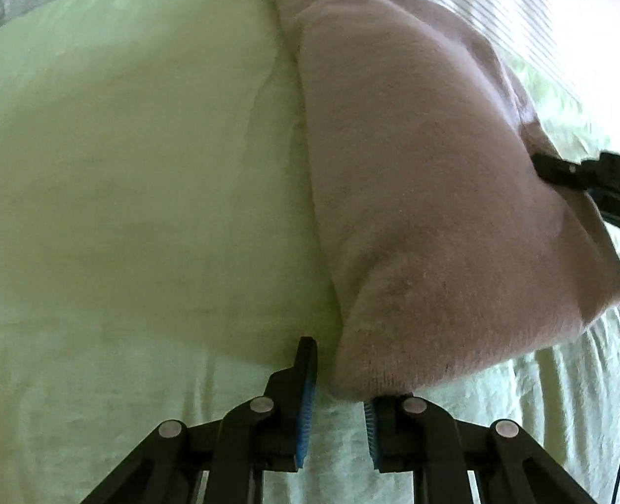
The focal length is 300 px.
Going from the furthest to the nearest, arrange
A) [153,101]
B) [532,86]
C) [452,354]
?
1. [532,86]
2. [153,101]
3. [452,354]

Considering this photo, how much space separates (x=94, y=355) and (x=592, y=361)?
29.2 centimetres

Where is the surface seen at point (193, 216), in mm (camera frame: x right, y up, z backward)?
(-46, 14, -114)

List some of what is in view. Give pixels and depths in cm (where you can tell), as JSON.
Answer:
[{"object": "folded fleece garment", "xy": [422, 183]}, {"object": "green bedsheet", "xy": [121, 183], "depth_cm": 11.3}]

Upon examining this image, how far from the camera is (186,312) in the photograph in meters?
0.10

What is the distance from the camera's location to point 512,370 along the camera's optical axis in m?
0.12

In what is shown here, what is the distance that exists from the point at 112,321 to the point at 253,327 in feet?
0.18

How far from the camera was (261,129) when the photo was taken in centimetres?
14.2

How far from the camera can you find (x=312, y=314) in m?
0.11

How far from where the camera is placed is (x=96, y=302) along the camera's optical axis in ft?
0.30

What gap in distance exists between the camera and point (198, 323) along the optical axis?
10.0cm

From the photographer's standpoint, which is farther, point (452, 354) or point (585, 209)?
point (585, 209)

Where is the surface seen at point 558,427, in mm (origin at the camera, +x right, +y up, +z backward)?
(150, -106, -117)

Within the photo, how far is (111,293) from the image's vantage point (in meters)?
0.10

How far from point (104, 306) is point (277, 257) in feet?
0.23

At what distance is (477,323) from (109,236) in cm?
13.1

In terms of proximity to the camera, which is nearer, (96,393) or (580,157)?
(96,393)

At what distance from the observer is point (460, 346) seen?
0.07 m
